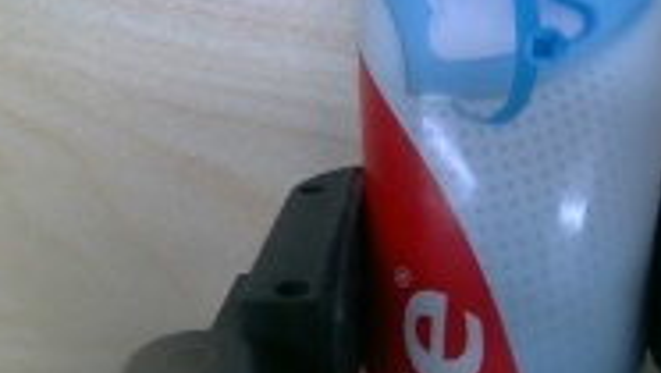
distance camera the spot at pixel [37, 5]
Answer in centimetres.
Around 12.8 centimetres.
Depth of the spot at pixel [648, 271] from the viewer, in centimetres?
The camera is 8.3 centimetres from the spot at pixel [648, 271].
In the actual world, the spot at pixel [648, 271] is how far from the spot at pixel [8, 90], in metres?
I'd say 0.101 metres.
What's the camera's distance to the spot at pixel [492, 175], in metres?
Close to 0.078 metres.
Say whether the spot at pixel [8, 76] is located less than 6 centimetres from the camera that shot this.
No
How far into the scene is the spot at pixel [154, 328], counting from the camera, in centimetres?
Looks like 12.8 centimetres.
